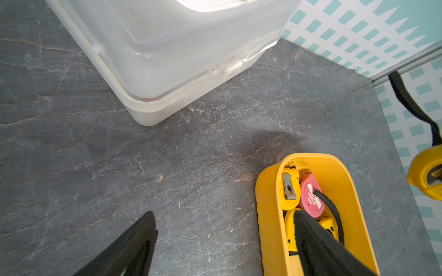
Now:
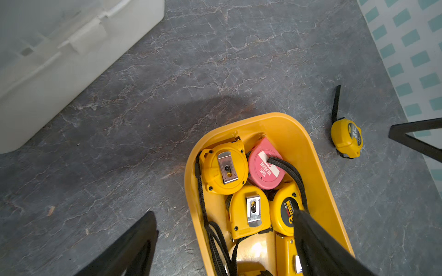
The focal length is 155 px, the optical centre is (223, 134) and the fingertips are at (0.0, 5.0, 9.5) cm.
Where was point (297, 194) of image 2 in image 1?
[334, 229]
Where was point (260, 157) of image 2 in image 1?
[308, 188]
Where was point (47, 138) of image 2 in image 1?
[168, 124]
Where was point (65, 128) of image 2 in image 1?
[180, 121]
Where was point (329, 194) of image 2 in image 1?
[366, 233]
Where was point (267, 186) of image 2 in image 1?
[312, 214]
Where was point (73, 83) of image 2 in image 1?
[199, 93]
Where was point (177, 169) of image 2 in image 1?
[245, 177]
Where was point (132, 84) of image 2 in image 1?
[226, 104]
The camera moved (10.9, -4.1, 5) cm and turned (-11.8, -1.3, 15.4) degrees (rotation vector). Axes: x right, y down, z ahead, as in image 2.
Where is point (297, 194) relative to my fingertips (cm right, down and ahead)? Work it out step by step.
In image 1: (334, 229)
Lens distortion: small
Without the rotation = (334, 229) rotated by (11.8, 1.3, -15.4) degrees = (346, 161)
Disparity in x = 346 - 297 = 49 px
Pixels from centre = 346 - 223 = 123 px
Depth = (focal length * move right - pixels from centre * move ahead) / disparity = (155 * 10.9 - 123 * 5) / 49 = (1689.5 - 615) / 49 = 1074.5 / 49 = 21.9 cm
Right of the camera: about 10.6 cm
Down from the camera: about 8.1 cm
Offset = (right, down, depth) - fingertips = (10.6, 8.1, 21.9) - (0.0, 5.0, 9.5) = (10.6, 3.1, 12.4) cm
If I closed now, would that point be between the fingertips? no
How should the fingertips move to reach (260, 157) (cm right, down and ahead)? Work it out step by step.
In image 1: (308, 188)
Lens distortion: small
Without the rotation = (308, 188) rotated by (11.8, 1.3, -15.4) degrees = (317, 131)
Disparity in x = 317 - 260 = 57 px
Pixels from centre = 317 - 223 = 94 px
Depth = (focal length * move right - pixels from centre * move ahead) / disparity = (155 * 10.9 - 94 * 5) / 57 = (1689.5 - 470) / 57 = 1219.5 / 57 = 21.4 cm
Right of the camera: about 5.2 cm
Down from the camera: about 3.0 cm
Offset = (right, down, depth) - fingertips = (5.2, 3.0, 21.4) - (0.0, 5.0, 9.5) = (5.2, -2.0, 11.9) cm
If I closed now, would that point be between the fingertips? no
